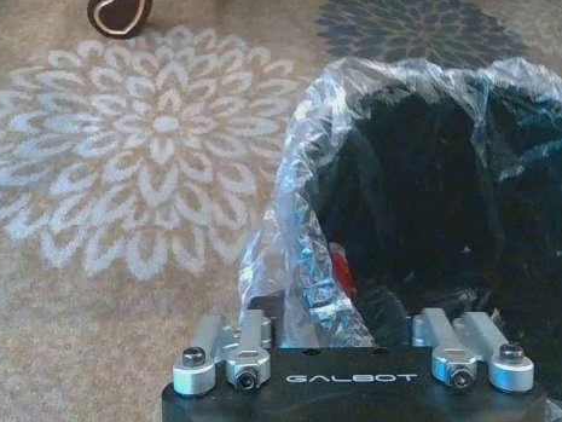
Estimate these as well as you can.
Input: What distance separates pixel [285, 25] from the camera?
Output: 785 mm
Input: Depth estimate for pixel [168, 142], please.
Output: 596 mm
Input: Given pixel [401, 100] and pixel [27, 308], return the one farther from the camera.
Output: Pixel [27, 308]
Input: please estimate depth for pixel [185, 144]
Output: 595 mm
Input: Distance from camera: which is greater, pixel [357, 108] or pixel [22, 226]?
Output: Pixel [22, 226]
Input: Please give distance of pixel [27, 308] from pixel [285, 25].
Output: 572 mm
